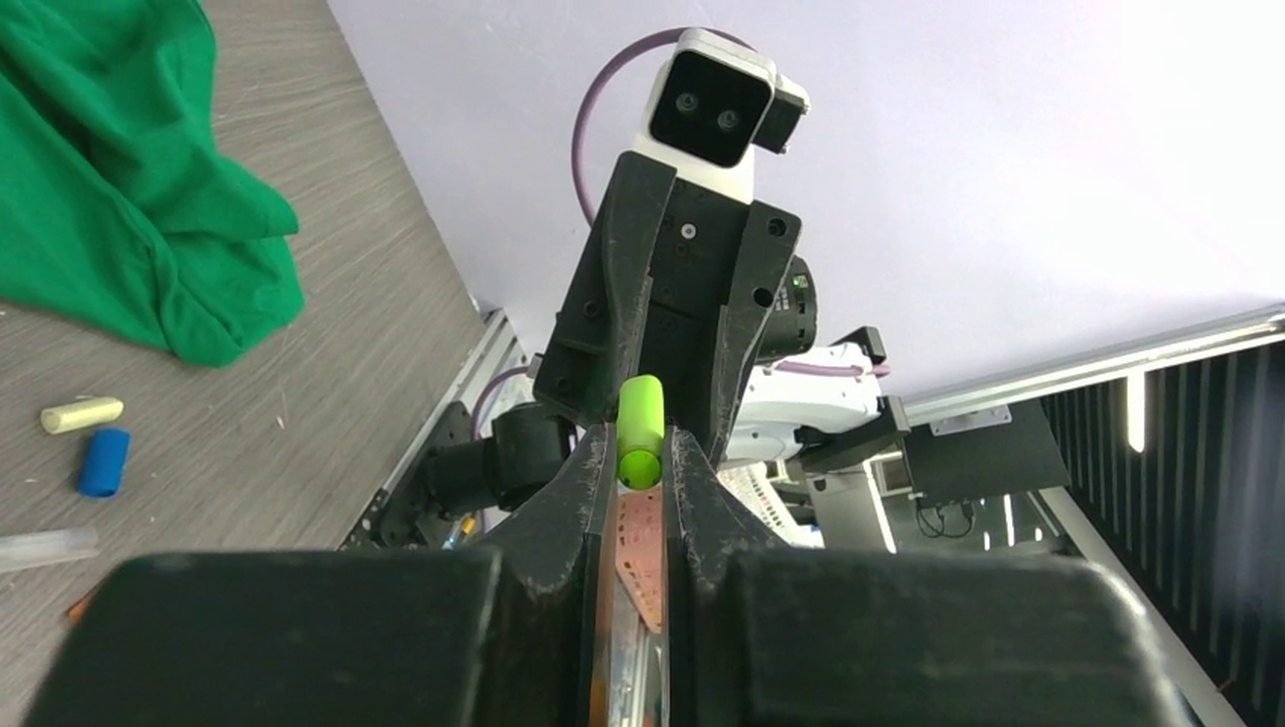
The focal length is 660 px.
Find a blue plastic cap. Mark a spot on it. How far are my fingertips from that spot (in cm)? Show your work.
Where the fingertips would meet: pixel (631, 446), depth ≈ 14.9 cm
Blue plastic cap: pixel (109, 446), depth ≈ 31.7 cm
Forward = object depth − fingertip depth = 31.7 − 14.9 = 16.8 cm
Right of the fingertips ≈ -25.8 cm
Down from the fingertips ≈ 2.1 cm
Total distance = √(forward² + right² + down²) = √(16.8² + (-25.8)² + 2.1²) = 30.9 cm
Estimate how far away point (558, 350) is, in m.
0.242
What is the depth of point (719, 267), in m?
0.254
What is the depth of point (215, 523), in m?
0.376
